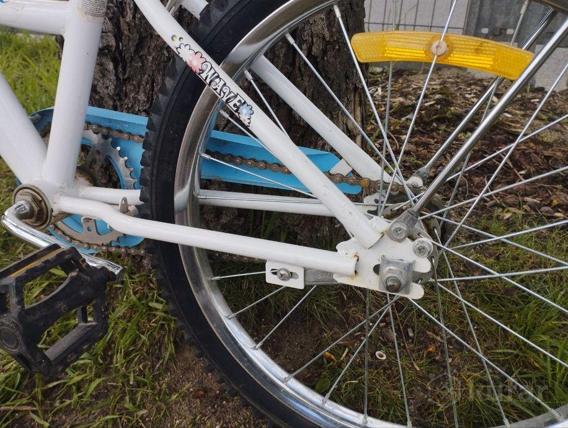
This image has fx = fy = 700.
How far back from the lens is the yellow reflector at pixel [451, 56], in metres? Roughly 0.591 m
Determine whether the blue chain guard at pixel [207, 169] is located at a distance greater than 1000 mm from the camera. Nope
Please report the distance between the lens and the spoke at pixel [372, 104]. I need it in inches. Roughly 25.7 in
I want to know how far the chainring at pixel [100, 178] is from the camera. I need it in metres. Roughly 0.836 m
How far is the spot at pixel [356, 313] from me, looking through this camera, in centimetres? Roughly 86.9 cm
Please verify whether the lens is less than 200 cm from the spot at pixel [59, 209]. Yep
